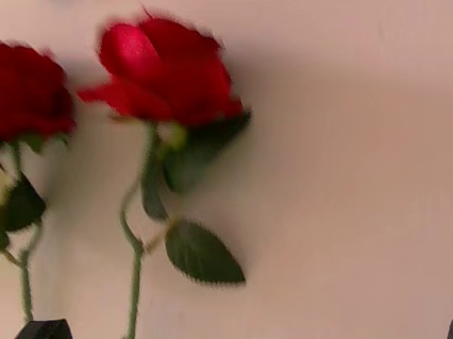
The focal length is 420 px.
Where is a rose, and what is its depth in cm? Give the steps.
Location: (164, 68)
Edges: (154, 121), (188, 27)
Size in the image = sqrt((188 - 154)^2 + (121 - 27)^2) = 100 px
Actual size ≈ 5.4 cm
Distance = focal length * actual size / size in the image = 420 * 5.4 / 100 = 22.7 cm
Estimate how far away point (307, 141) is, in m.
0.263
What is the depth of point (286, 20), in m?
0.274
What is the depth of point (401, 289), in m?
0.242
